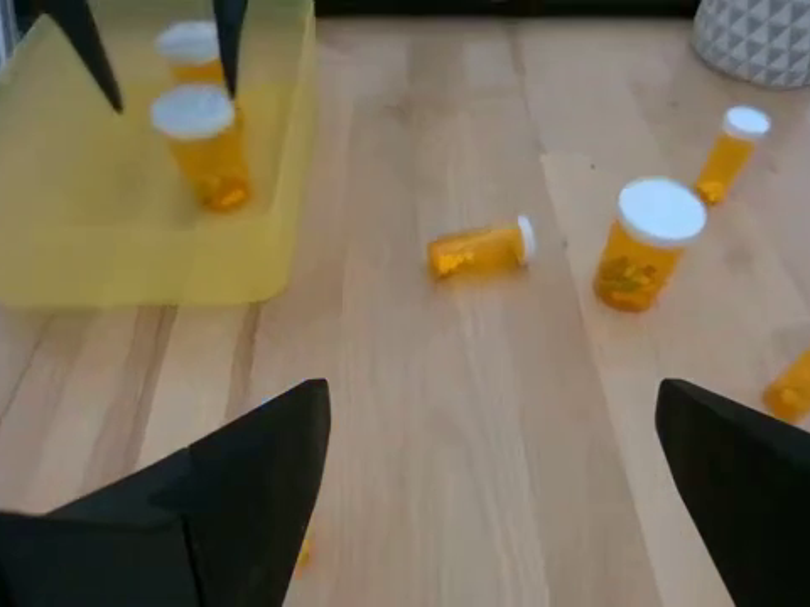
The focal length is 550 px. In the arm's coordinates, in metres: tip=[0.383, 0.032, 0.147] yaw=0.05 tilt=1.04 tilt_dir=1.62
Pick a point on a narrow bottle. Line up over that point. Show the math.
Narrow bottle: at (491, 250)
Where the gripper would land: (462, 581)
Offset right in the image ≈ 0.021 m
Offset up in the image ≈ 0.178 m
Image right, in the arm's axes = (cos(yaw), sin(yaw)) = (cos(0.05), sin(0.05)) = (0.999, 0.050)
Image up, in the arm's axes = (-sin(yaw), cos(yaw)) = (-0.050, 0.999)
Move = offset right * image right + offset up * image up = 0.021 * (0.999, 0.050) + 0.178 * (-0.050, 0.999) = (0.012, 0.179) m
Goal = tip + move = (0.383, 0.032) + (0.012, 0.179) = (0.395, 0.211) m
Length of the move = sqrt(0.012^2 + 0.179^2) = 0.179 m
Lined up before the move (within 0.02 m)? 0.179 >= 0.02, so no
